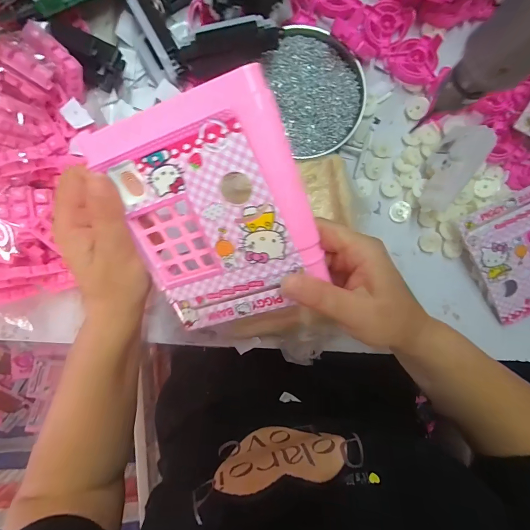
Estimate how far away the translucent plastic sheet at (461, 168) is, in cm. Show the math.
Edge pixels: (484, 125), (423, 210)
True span ≈ 11.4 cm
Span in pixels = √((484 - 423)² + (210 - 125)²) = 105 px
Focal length ≈ 320 px
Depth = focal length · true span / span in pixels = 320 · 11.4 / 105 = 34.7 cm
